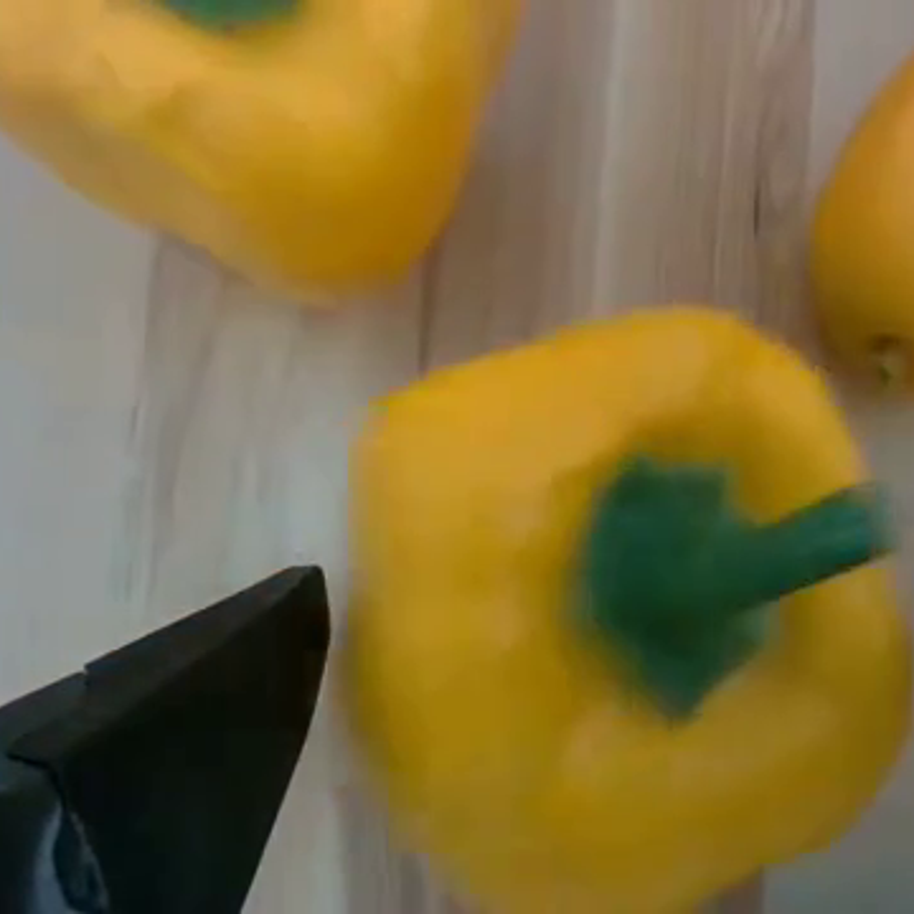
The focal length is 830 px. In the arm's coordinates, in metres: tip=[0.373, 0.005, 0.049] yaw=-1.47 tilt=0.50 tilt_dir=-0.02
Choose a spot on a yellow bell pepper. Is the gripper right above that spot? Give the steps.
Yellow bell pepper: at (628, 610)
Where the gripper would land: (635, 608)
Offset right in the image ≈ -0.003 m
Offset up in the image ≈ -0.001 m
Image right, in the arm's axes = (cos(yaw), sin(yaw)) = (cos(-1.47), sin(-1.47)) = (0.101, -0.995)
Image up, in the arm's axes = (-sin(yaw), cos(yaw)) = (0.995, 0.101)
Move = offset right × image right + offset up × image up = -0.003 × (0.101, -0.995) + (-0.001) × (0.995, 0.101) = (-0.001, 0.003) m
New position = tip + move = (0.373, 0.005) + (-0.001, 0.003) = (0.372, 0.008) m
Distance to move = √((-0.001)² + 0.003²) = 0.003 m
Lined up (within 0.02 m)? 0.003 < 0.02, so yes
